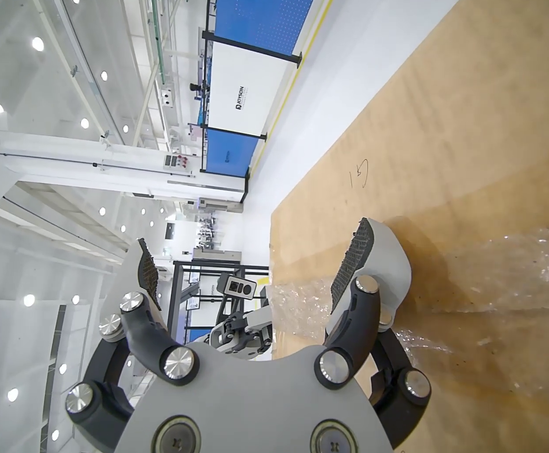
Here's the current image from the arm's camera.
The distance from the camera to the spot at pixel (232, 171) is 3.813m.
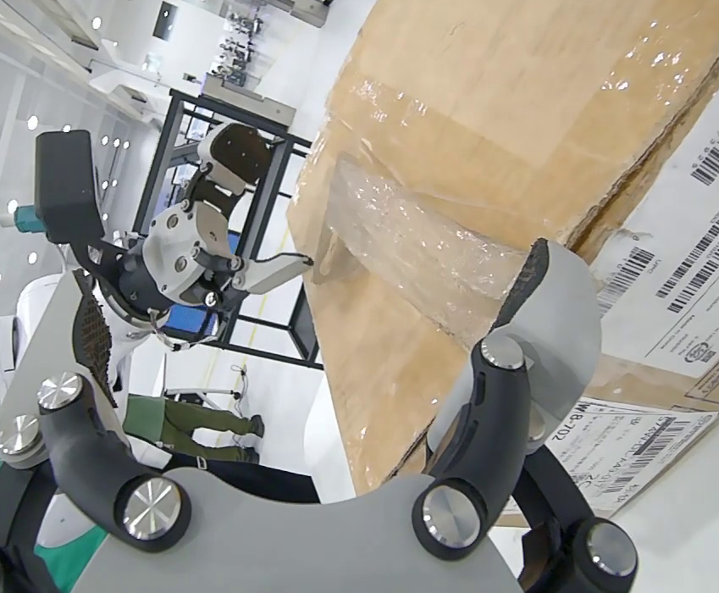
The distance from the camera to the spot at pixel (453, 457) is 0.077m.
